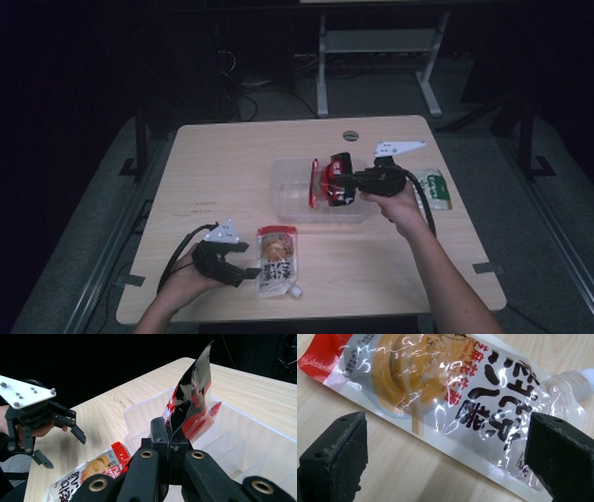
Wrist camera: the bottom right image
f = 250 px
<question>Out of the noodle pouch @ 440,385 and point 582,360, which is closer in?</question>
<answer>The noodle pouch @ 440,385</answer>
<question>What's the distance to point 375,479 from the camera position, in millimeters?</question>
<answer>124 millimeters</answer>
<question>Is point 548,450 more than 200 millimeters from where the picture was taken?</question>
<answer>No</answer>
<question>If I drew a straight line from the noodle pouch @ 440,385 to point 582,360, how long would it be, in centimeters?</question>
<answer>11.8 centimeters</answer>
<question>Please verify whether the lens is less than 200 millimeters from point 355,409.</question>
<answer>Yes</answer>
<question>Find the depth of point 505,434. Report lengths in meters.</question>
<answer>0.136 meters</answer>
